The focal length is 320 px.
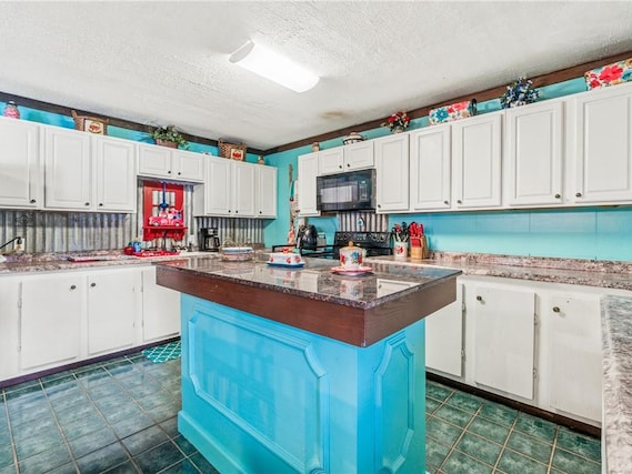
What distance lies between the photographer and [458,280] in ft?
8.39

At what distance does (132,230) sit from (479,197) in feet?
12.3

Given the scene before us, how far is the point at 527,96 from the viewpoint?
97.9 inches

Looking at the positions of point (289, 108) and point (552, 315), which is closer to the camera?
point (552, 315)

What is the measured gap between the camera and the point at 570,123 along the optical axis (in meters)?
2.22

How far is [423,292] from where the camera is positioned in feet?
4.11

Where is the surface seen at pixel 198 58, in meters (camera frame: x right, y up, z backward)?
(-0.85, 1.30, -2.39)

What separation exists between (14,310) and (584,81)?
4813mm

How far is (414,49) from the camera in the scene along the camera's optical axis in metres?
2.23

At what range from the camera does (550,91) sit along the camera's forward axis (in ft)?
8.38

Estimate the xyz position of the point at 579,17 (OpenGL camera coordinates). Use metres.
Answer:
(1.55, 1.30, -1.86)

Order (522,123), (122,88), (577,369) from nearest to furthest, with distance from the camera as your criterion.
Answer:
1. (577,369)
2. (522,123)
3. (122,88)

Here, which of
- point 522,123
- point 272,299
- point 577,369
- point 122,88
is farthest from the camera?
point 122,88

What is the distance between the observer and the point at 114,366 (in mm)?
3051

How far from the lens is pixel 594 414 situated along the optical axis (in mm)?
1911

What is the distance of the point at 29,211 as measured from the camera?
3.24m

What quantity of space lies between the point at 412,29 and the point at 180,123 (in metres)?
2.91

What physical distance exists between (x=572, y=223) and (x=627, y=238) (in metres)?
0.33

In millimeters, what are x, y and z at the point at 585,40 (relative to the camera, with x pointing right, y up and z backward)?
(1794, 1304, -2090)

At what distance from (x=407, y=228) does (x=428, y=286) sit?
2.19 meters

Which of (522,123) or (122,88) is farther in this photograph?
(122,88)

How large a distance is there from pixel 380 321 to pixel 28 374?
3252 millimetres

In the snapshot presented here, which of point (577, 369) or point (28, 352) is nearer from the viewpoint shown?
point (577, 369)
